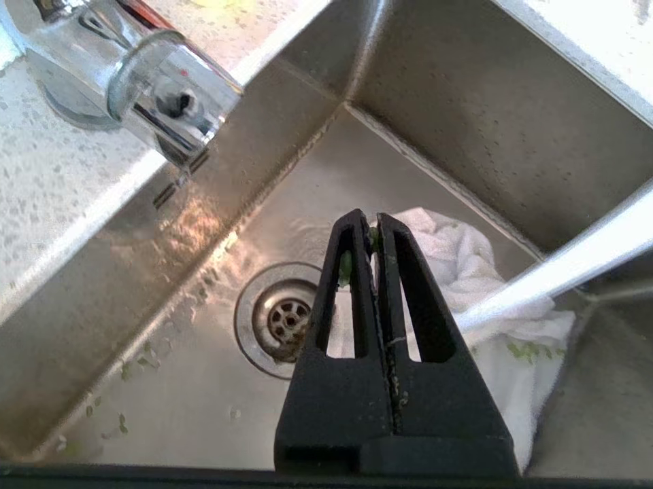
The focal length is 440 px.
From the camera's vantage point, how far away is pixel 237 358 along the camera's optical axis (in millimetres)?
431

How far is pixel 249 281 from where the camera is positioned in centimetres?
45.4

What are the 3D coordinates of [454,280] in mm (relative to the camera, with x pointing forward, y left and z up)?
(490, -143, -40)

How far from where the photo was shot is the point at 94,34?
175 mm

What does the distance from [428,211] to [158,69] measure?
389 millimetres

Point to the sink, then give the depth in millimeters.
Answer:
[505, 101], 417 millimeters

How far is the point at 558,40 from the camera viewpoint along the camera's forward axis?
346 millimetres

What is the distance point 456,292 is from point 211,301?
26.1 cm

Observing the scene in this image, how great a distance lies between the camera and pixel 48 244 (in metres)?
0.229

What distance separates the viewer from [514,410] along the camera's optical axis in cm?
46.0

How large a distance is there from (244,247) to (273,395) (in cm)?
15.3

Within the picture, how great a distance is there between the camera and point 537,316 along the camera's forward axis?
49.3cm

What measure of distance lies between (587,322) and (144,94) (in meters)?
0.537

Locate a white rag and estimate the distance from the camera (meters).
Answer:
(471,265), 0.493 meters

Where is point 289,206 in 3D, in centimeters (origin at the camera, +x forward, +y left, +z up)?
(48.4, 4.1, 4.2)

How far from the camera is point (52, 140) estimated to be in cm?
24.3

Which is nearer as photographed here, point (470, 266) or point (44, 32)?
point (44, 32)

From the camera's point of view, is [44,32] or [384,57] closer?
[44,32]

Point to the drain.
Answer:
[280, 319]

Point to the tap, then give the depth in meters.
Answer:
(149,82), 0.182 meters

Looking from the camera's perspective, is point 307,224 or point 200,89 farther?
point 307,224
